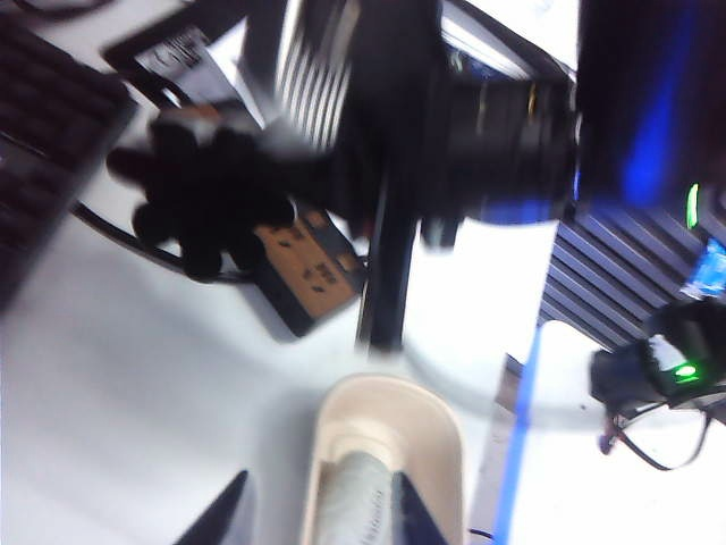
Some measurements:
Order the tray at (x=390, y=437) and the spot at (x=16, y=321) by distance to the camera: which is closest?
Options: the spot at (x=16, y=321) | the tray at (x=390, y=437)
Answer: the spot at (x=16, y=321)
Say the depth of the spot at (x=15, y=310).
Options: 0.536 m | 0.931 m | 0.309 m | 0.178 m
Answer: 0.309 m
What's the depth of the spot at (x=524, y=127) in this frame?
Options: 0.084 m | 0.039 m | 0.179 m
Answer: 0.179 m
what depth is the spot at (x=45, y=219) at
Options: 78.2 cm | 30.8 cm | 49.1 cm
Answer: 30.8 cm
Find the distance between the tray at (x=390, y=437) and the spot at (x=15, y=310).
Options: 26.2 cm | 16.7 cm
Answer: 26.2 cm
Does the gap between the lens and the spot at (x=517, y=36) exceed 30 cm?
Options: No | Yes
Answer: Yes
